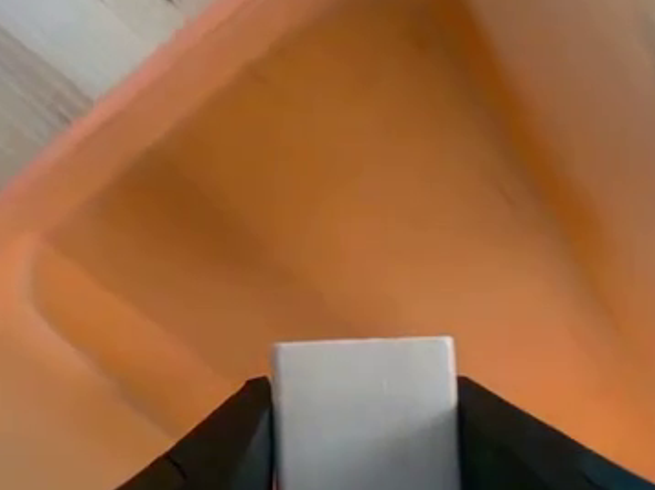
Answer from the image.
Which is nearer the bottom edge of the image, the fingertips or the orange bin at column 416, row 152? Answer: The fingertips.
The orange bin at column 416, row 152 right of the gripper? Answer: Yes.
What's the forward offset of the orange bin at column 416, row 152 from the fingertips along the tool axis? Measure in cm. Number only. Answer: 3.9
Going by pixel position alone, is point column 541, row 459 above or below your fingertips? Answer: Below.
